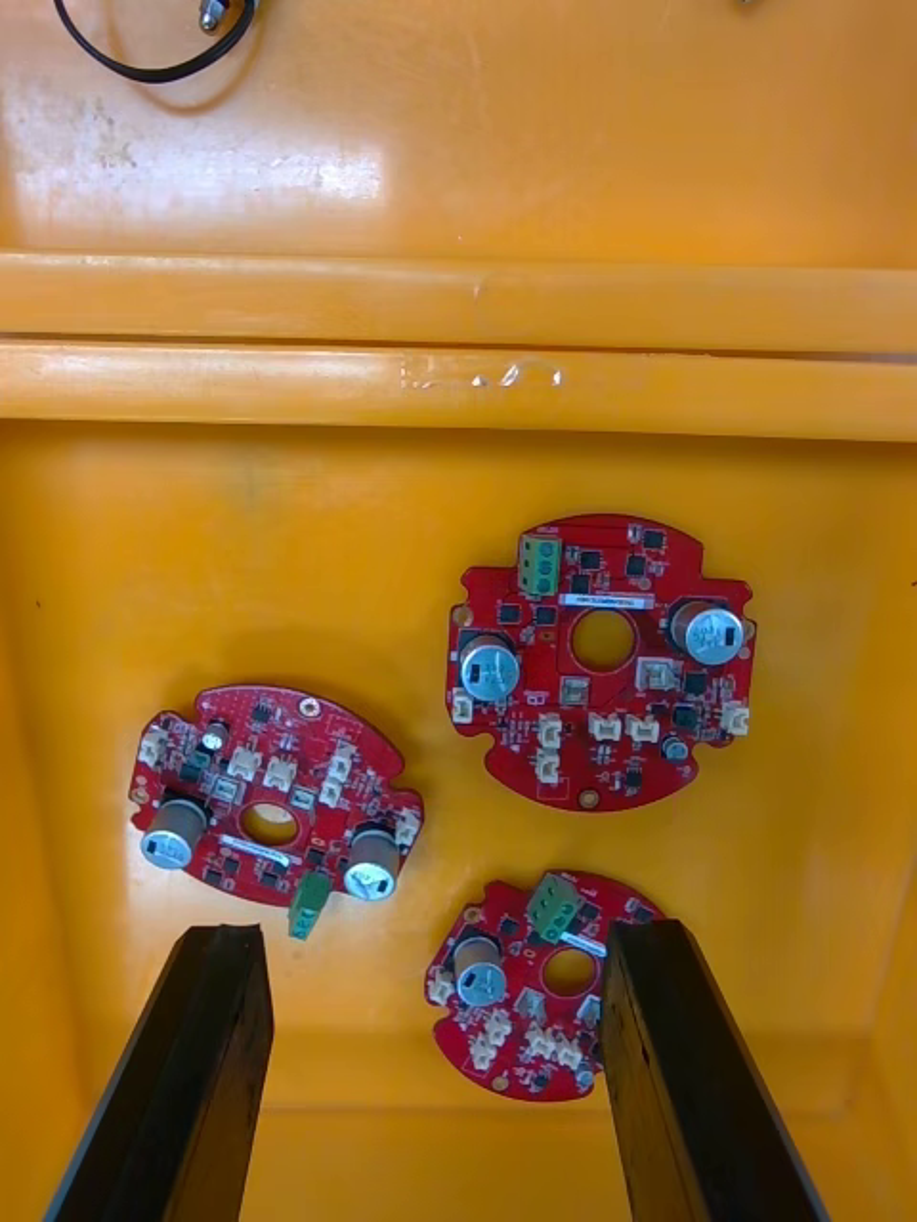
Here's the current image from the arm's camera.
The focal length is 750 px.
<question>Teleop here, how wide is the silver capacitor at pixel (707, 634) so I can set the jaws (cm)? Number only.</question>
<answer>2</answer>
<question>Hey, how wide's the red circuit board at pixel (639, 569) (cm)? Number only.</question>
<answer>9</answer>
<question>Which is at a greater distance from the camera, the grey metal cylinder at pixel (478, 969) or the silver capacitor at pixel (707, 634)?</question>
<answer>grey metal cylinder</answer>
